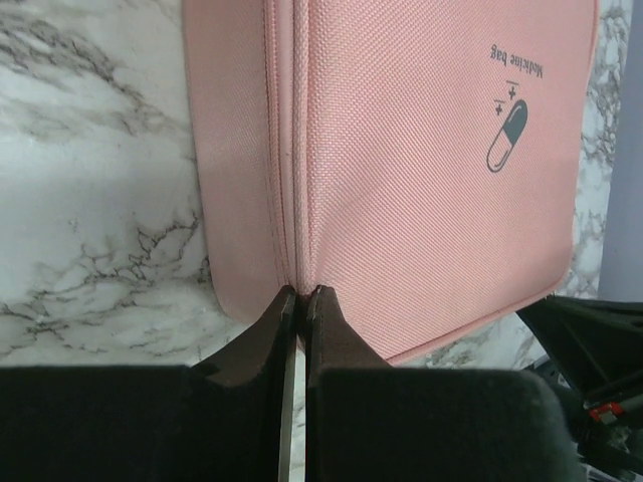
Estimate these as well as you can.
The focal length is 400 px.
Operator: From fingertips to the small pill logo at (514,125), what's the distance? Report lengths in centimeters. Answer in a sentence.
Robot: The small pill logo at (514,125) is located 15.0 cm from the end effector's fingertips.
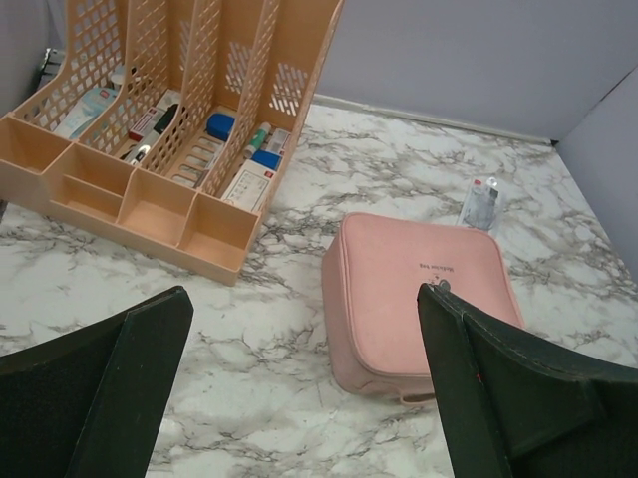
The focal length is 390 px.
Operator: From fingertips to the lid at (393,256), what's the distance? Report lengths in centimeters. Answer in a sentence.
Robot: The lid at (393,256) is located 37.0 cm from the end effector's fingertips.
